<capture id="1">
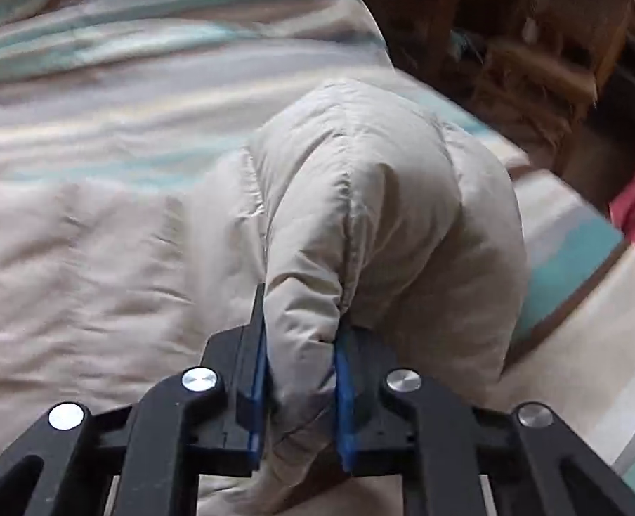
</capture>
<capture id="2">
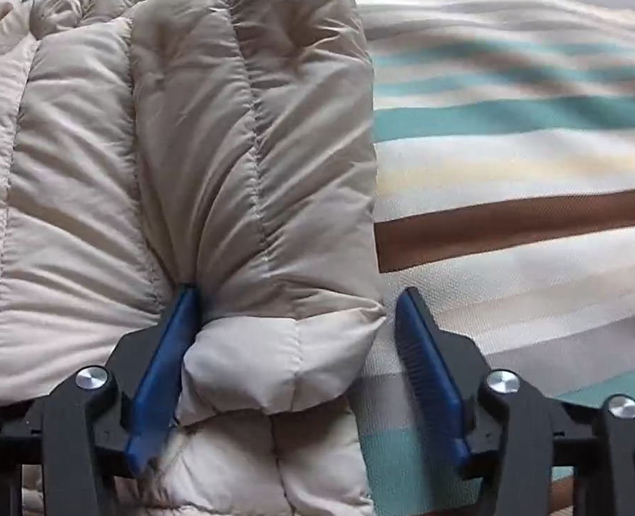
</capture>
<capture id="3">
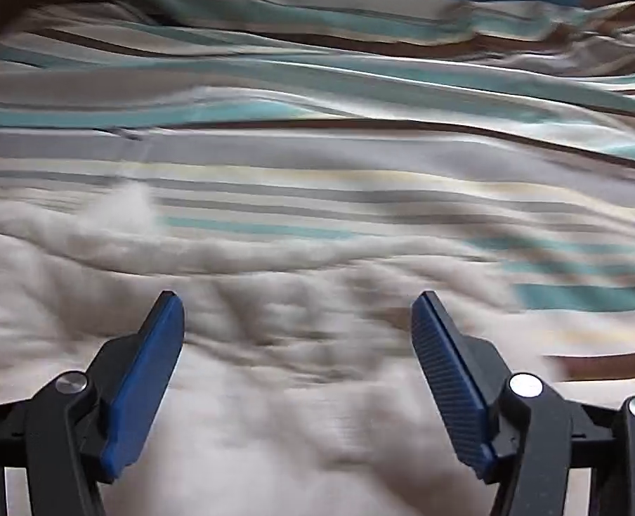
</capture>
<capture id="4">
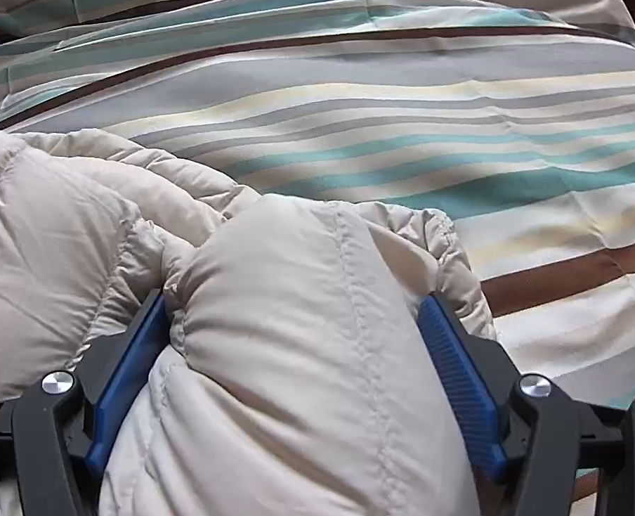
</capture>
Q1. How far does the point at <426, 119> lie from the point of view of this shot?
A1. About 225 mm

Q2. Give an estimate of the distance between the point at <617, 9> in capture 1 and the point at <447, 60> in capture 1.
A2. About 753 mm

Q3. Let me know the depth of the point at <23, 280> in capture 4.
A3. About 97 mm

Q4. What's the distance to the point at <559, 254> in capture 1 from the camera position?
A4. About 247 mm

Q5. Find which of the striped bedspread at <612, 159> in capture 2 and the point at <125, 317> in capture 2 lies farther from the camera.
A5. The striped bedspread at <612, 159> in capture 2

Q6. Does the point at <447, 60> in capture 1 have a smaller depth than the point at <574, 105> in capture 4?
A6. No

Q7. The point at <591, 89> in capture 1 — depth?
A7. About 1130 mm

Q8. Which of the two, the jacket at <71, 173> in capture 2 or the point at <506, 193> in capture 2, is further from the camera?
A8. The point at <506, 193> in capture 2

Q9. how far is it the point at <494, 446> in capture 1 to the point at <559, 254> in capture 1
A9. About 218 mm

